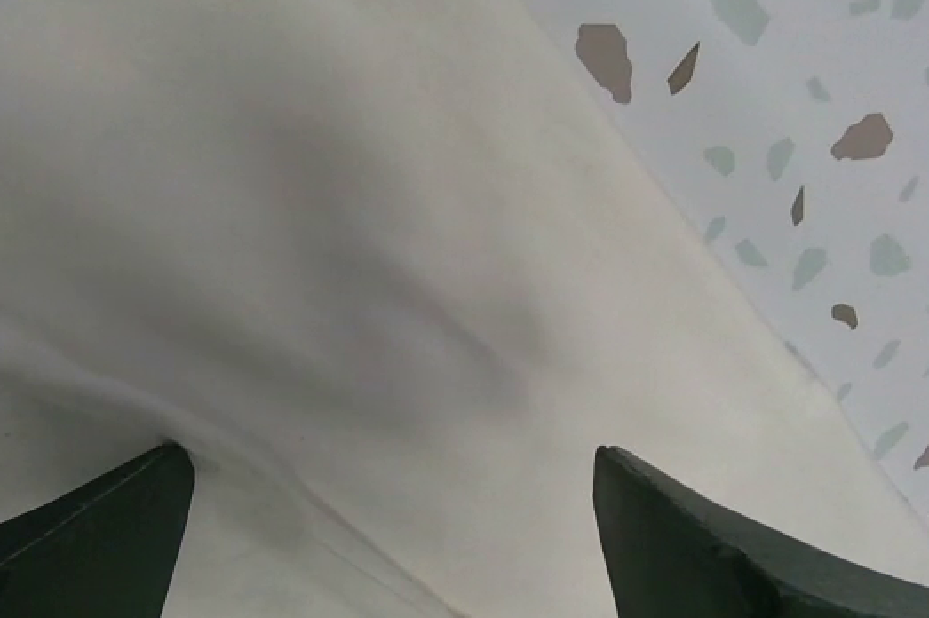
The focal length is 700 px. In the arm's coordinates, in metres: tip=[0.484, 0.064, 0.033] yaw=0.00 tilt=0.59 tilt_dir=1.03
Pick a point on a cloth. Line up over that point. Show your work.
Cloth: at (256, 189)
Going straight down, the gripper lands at: (363, 419)
Offset right in the image ≈ -0.022 m
Offset up in the image ≈ 0.055 m
Image right, in the arm's axes = (cos(yaw), sin(yaw)) = (cos(0.00), sin(0.00)) = (1.000, 0.000)
Image up, in the arm's axes = (-sin(yaw), cos(yaw)) = (0.000, 1.000)
Move = offset right × image right + offset up × image up = -0.022 × (1.000, 0.000) + 0.055 × (0.000, 1.000) = (-0.022, 0.055) m
Target = tip + move = (0.484, 0.064) + (-0.022, 0.055) = (0.462, 0.119) m
Length of the move = √((-0.022)² + 0.055²) = 0.059 m
Lined up already (within 0.02 m)? 0.059 ≥ 0.02, so no
